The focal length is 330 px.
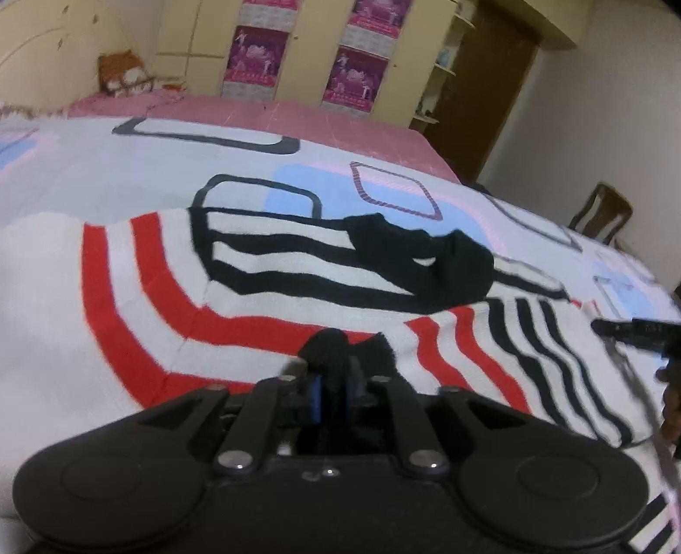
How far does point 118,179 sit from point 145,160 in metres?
0.047

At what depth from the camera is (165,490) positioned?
45 mm

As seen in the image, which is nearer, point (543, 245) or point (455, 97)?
point (543, 245)

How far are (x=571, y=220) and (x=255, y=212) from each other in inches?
107.25

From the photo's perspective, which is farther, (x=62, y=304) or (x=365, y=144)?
(x=365, y=144)

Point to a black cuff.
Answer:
(377, 355)

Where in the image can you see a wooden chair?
(601, 211)

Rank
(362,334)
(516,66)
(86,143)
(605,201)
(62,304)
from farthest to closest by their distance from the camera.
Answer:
(516,66) > (605,201) > (86,143) > (362,334) > (62,304)

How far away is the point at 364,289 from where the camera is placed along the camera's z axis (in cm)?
22.2

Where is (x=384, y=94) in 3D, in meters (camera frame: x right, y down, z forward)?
(0.346, -1.408, 2.209)

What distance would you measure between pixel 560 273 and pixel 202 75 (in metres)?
2.466

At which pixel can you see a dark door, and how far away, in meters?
[492, 80], 2.479 meters

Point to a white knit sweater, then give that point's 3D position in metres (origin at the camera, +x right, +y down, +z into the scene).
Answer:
(296,272), at (-0.029, -0.003, 0.211)

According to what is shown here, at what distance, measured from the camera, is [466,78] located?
2456mm

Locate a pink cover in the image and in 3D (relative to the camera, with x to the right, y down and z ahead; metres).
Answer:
(274, 120), at (-0.312, -0.751, 1.400)

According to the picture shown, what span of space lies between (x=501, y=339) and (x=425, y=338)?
0.233 ft

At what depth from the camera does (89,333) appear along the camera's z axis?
119 millimetres

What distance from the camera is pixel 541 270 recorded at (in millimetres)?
359

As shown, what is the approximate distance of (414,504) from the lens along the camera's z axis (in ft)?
0.158

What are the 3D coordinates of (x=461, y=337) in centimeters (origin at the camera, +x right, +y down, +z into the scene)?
(7.9, 3.9, 19.9)

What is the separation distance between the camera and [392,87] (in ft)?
7.140

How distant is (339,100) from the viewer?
86.87 inches
